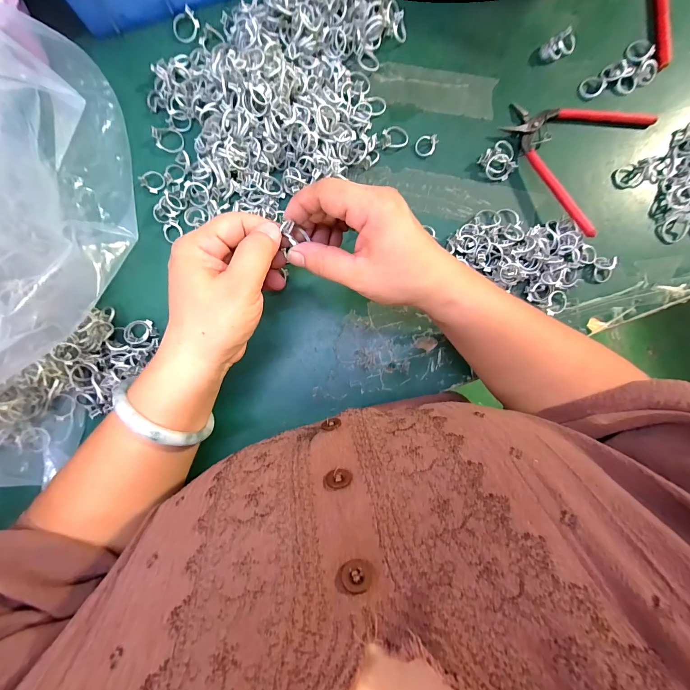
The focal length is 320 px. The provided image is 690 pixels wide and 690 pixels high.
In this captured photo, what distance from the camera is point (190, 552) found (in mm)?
147

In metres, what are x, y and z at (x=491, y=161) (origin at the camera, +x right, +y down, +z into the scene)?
(0.143, -0.179, 0.317)

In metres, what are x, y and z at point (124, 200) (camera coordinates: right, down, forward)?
(-0.186, -0.121, 0.273)

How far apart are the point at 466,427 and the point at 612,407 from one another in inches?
4.83

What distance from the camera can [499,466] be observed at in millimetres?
163

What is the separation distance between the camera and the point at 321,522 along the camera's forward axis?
14.9 centimetres

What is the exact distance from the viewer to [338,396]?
0.304 m

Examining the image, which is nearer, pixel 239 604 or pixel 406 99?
pixel 239 604

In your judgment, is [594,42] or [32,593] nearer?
[32,593]

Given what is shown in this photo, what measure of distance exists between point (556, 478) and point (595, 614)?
5.4 centimetres

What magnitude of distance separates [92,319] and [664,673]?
39.3cm

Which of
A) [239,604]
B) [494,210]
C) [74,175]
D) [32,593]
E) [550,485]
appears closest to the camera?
[239,604]

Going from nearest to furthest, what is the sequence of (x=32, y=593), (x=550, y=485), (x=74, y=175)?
1. (x=550, y=485)
2. (x=32, y=593)
3. (x=74, y=175)

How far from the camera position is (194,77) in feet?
1.003

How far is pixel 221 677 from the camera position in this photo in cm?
11.3

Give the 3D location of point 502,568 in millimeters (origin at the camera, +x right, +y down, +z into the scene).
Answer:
(63, 89, 130)

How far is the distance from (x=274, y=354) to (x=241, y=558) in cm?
18.8

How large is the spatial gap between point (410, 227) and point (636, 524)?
18.3 cm

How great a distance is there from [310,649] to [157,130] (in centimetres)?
40.3

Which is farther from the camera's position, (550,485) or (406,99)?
(406,99)

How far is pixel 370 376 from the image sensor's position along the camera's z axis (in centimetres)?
30.7

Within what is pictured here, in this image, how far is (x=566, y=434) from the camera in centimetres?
20.0

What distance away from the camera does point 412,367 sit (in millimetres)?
308
